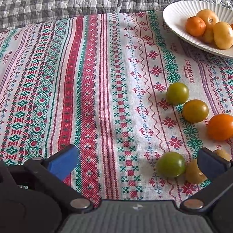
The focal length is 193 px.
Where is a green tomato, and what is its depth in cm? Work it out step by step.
Location: (170, 164)
Endpoints: (157, 172), (184, 158)
Apparent size = √((184 - 157)² + (172 - 158)²) = 30 px
Actual size ≈ 3.0 cm
Distance from the camera = focal length × actual size / apparent size = 193 × 3.0 / 30 = 19.3 cm
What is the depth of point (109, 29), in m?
0.337
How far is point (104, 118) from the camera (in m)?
0.216
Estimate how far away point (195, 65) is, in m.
0.274
